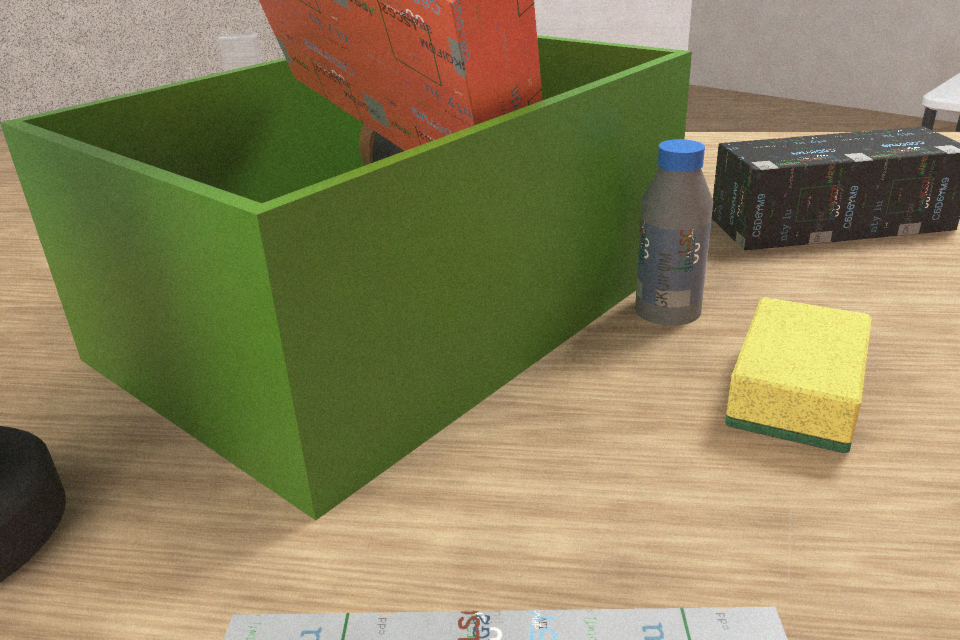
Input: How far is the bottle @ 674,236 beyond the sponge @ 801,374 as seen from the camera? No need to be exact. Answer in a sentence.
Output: The bottle @ 674,236 is farther from the camera than the sponge @ 801,374 by 90mm.
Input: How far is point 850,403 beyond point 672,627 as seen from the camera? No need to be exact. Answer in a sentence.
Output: Point 850,403 is farther from the camera than point 672,627 by 111mm.
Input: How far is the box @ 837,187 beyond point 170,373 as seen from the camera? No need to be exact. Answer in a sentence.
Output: The box @ 837,187 is farther from the camera than point 170,373 by 194mm.
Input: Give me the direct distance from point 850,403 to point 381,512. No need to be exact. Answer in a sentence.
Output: The direct distance between point 850,403 and point 381,512 works out to 256mm.
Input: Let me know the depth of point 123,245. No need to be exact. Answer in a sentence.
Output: The distance between the lens and point 123,245 is 432mm.
